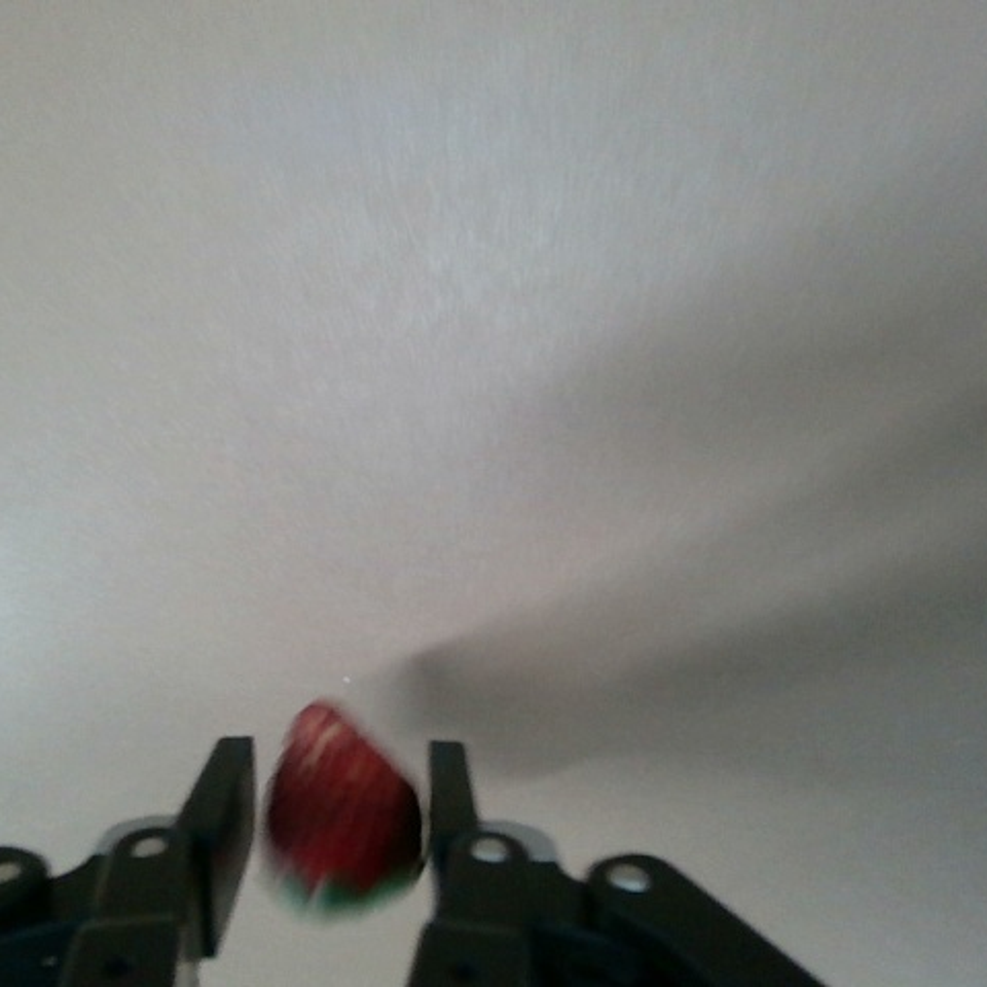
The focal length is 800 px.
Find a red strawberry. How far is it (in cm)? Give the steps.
Pixel: (340, 825)
Edge pixels: (343, 710), (343, 909)
Span in the image = 909 - 710 = 199 px
True span ≈ 3.4 cm
Depth = focal length × true span / span in the image = 800 × 3.4 / 199 = 13.7 cm
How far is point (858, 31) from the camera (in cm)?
13.3
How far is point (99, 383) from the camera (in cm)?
20.2
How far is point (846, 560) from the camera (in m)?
0.15
